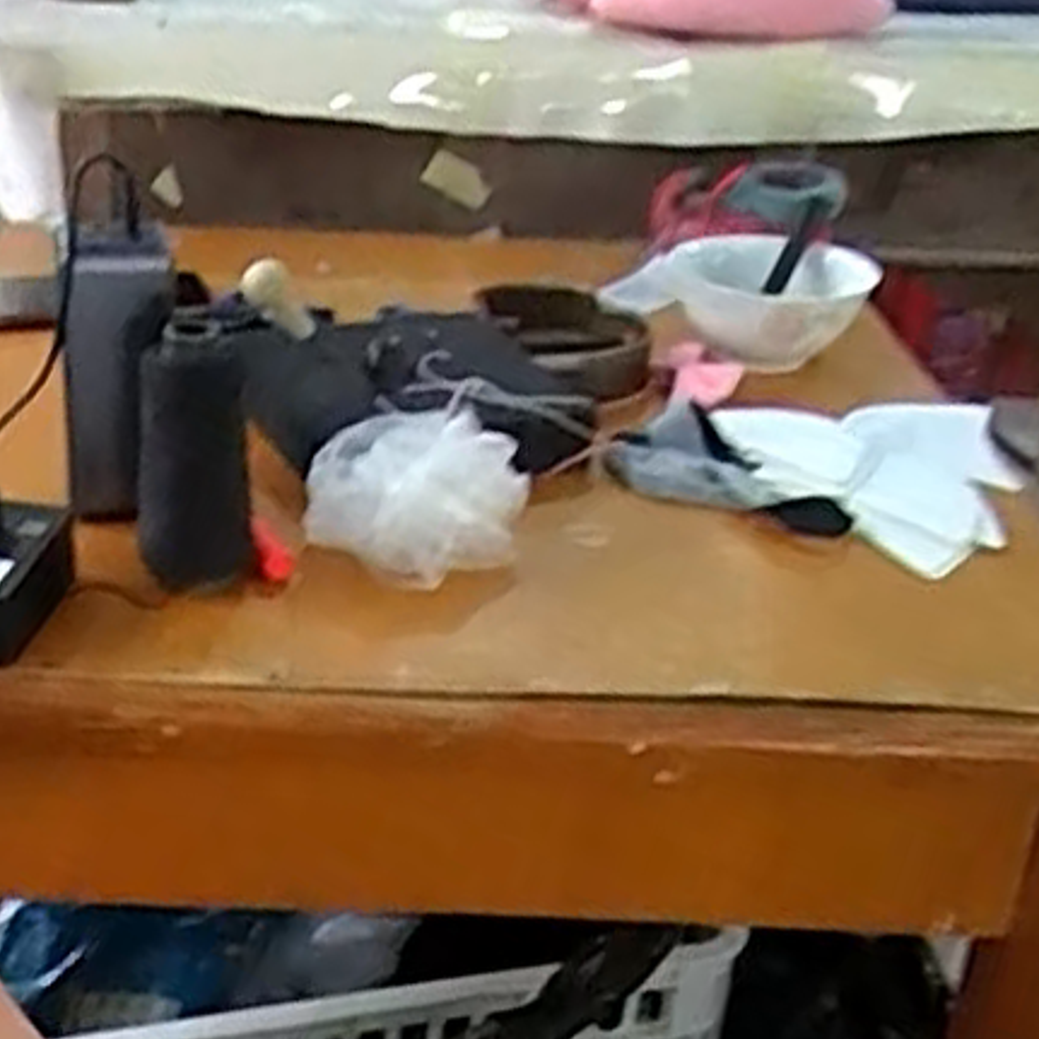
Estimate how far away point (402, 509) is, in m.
0.65
